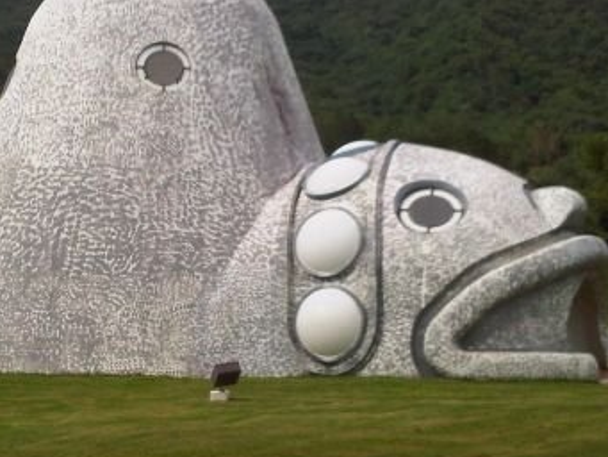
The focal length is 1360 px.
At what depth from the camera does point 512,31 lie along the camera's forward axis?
215 ft

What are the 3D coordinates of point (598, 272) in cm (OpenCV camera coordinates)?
(438, 65, 2062)

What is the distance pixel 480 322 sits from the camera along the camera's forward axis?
773 inches

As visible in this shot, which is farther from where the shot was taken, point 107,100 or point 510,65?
point 510,65

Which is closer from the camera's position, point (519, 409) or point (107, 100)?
point (519, 409)

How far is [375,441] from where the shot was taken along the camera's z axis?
12666mm

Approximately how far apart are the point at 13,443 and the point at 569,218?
9945 millimetres

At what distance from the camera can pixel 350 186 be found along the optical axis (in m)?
20.5

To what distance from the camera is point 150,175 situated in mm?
21268

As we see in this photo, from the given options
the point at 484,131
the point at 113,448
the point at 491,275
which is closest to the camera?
the point at 113,448

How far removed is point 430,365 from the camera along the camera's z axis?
64.4 feet

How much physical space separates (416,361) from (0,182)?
7.42m

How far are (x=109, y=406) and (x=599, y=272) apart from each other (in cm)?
804

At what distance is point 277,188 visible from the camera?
21.8 metres

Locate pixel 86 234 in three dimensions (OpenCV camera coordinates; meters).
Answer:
(-3.37, 0.10, 20.94)

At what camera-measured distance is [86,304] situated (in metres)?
20.7

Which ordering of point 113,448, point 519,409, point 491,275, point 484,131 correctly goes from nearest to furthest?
point 113,448 → point 519,409 → point 491,275 → point 484,131

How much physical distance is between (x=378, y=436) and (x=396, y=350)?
6707 mm

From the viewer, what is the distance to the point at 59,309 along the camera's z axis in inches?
820

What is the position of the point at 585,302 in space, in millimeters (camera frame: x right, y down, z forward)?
(4418, 1160, 21729)

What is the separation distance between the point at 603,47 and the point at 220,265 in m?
47.1

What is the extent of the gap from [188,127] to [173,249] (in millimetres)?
2111

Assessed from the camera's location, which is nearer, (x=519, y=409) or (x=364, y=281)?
(x=519, y=409)
